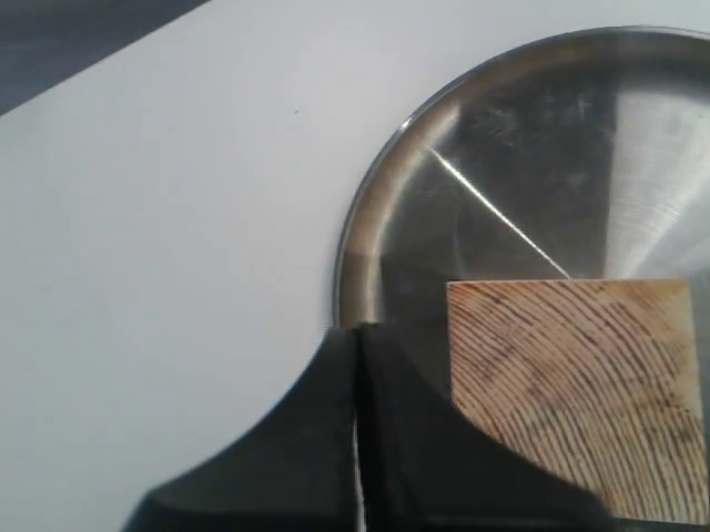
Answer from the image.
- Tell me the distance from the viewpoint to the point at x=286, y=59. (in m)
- About 0.325 m
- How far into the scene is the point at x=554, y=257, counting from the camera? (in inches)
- About 10.6 in
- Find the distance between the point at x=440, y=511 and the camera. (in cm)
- About 5.2 cm
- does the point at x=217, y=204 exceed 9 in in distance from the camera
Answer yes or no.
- Yes
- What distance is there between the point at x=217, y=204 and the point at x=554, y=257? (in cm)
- About 19.4 cm
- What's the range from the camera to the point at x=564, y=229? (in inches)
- About 10.5 in
